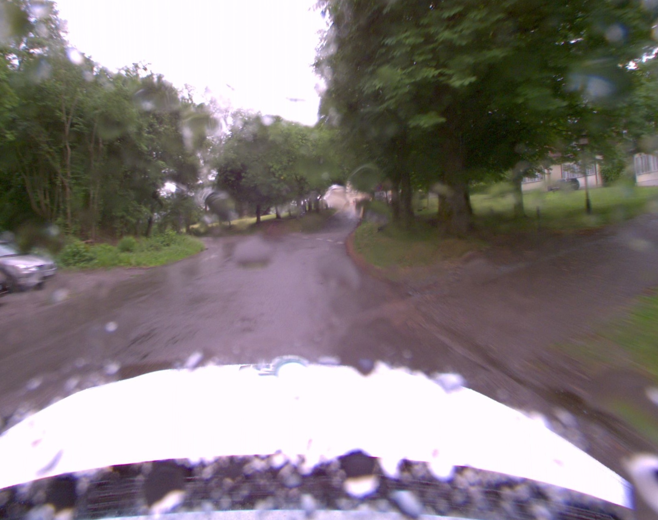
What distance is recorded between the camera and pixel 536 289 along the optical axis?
24.1 feet

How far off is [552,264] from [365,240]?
36.6 ft

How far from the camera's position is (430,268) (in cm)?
1047

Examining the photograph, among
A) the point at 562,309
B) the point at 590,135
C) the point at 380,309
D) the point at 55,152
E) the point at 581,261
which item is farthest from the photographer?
the point at 55,152

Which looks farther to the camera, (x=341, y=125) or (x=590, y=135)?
(x=590, y=135)

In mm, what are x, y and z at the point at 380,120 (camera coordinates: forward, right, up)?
(10608, 1304, 3724)

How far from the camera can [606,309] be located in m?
6.00

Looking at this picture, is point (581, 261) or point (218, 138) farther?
point (218, 138)

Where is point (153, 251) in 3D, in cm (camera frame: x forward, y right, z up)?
(1966, -935, 37)

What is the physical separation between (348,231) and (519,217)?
17.8 metres

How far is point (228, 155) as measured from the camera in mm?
43323

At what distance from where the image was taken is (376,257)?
43.5 ft

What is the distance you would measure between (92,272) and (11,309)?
7.58 meters

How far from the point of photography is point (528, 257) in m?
10.1

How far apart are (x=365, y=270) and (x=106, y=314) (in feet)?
22.6

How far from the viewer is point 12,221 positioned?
94.4 feet

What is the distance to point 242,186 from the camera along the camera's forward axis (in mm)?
44159

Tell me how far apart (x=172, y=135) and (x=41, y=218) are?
1189cm

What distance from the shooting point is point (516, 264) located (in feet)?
31.2

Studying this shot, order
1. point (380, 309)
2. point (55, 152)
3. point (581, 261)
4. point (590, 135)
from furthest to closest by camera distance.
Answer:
point (55, 152), point (590, 135), point (581, 261), point (380, 309)

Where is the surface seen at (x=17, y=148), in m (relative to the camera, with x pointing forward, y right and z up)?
(24.06, -22.08, 7.63)

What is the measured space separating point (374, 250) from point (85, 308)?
9.84 metres
